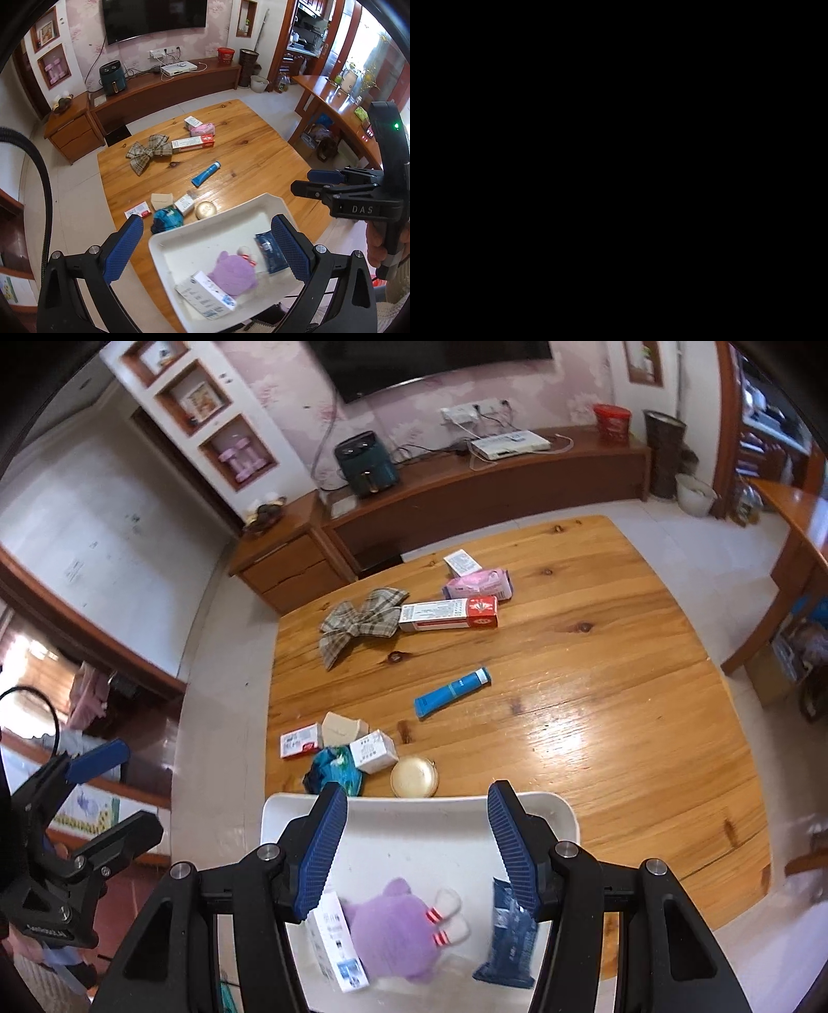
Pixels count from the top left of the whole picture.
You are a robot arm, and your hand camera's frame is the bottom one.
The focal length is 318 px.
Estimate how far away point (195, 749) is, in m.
1.518
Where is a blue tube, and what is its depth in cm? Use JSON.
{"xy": [451, 693], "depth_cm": 38.3}
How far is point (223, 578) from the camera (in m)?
2.325
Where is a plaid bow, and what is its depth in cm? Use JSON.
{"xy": [362, 625], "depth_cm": 45.8}
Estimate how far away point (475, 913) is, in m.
0.274
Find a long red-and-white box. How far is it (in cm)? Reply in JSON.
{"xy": [448, 614], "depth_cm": 41.8}
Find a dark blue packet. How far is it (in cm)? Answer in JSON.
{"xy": [510, 936], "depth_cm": 22.3}
